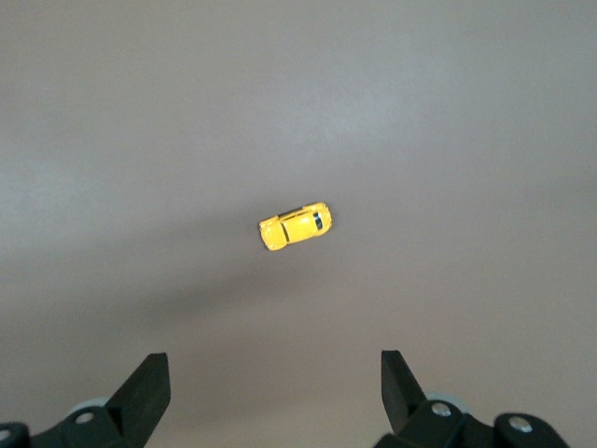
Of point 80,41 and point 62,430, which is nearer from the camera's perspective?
point 62,430

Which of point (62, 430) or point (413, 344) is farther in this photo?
point (413, 344)

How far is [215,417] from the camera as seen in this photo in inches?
24.06

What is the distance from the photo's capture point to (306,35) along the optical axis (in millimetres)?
508

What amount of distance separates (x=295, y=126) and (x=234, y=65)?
12.1 cm

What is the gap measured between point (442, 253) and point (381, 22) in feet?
1.155

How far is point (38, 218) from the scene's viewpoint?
1.799ft

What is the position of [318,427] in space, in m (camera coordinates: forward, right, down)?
(0.617, 0.031, 0.348)

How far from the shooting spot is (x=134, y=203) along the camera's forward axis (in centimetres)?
54.7

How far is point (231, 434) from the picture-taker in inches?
24.29

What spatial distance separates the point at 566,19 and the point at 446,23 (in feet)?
0.553

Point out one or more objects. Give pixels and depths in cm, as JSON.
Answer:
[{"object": "tiny orange-yellow beetle-shaped toy car", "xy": [295, 227], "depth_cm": 52.7}]

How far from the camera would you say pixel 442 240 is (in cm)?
56.1

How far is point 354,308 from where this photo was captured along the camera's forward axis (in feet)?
1.901

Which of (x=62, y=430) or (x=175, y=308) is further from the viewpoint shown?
(x=175, y=308)

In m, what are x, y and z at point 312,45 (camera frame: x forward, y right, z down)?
(0.510, 0.017, -0.256)

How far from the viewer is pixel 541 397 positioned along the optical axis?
0.609 m

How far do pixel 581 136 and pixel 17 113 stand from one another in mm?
833
